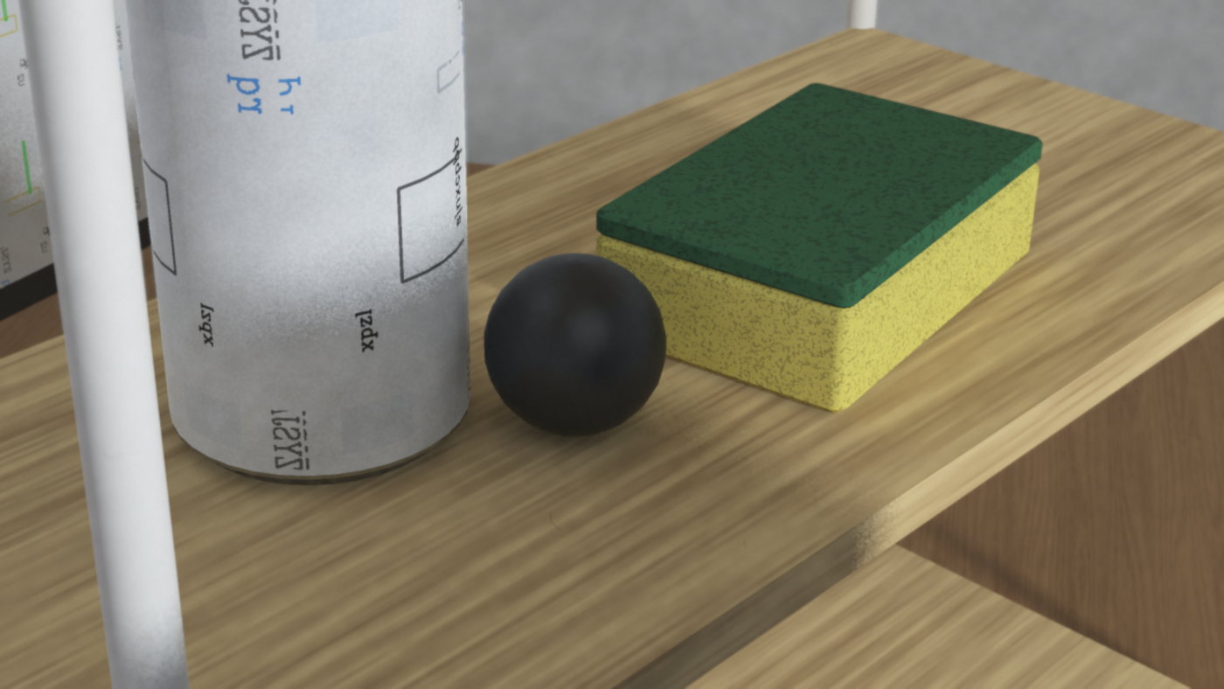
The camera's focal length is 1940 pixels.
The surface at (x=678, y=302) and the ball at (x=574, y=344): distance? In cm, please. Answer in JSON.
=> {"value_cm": 5.2}
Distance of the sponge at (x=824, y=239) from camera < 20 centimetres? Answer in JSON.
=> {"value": false}
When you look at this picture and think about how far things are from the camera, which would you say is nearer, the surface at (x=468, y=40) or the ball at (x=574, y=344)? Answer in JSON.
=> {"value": "ball at (x=574, y=344)"}
